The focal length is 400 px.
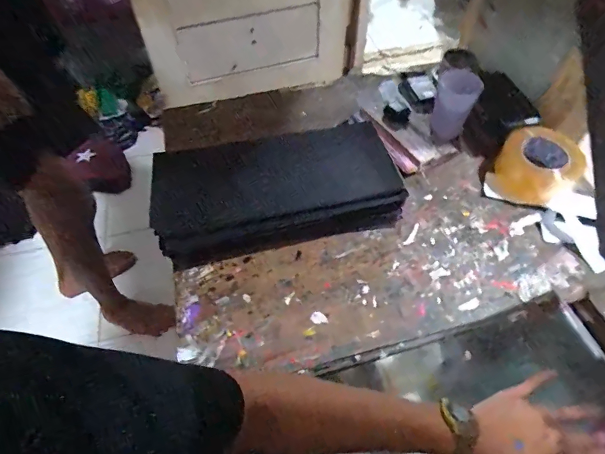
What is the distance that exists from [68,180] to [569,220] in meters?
0.930

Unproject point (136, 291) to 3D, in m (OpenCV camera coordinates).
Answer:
(-0.594, 0.231, 1.421)

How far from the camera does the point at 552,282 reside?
57.4 centimetres

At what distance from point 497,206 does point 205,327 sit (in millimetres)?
496

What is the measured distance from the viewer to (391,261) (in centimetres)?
59.8

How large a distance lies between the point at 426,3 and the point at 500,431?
2.023 m

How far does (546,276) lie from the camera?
0.582 metres

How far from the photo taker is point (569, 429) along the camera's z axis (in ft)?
1.464

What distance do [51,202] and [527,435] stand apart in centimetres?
93.0

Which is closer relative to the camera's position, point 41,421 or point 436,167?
point 41,421

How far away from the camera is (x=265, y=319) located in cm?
55.1

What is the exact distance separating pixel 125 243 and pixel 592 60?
53.54 inches

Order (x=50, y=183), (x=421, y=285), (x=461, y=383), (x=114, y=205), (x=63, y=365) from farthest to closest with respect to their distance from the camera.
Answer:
(x=114, y=205)
(x=50, y=183)
(x=421, y=285)
(x=461, y=383)
(x=63, y=365)

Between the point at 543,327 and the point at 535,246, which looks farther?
the point at 535,246

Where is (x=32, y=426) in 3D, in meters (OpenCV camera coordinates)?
(-0.173, 0.128, 0.256)

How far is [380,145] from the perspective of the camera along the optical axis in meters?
0.634

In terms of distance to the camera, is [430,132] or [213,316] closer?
[213,316]

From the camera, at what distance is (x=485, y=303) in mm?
560

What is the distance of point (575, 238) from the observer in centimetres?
60.3

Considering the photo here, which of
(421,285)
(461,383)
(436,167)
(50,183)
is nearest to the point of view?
(461,383)

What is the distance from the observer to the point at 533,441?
1.360 ft

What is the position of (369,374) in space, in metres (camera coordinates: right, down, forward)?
(0.088, 0.193, 0.521)

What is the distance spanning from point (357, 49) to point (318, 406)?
1.468 metres
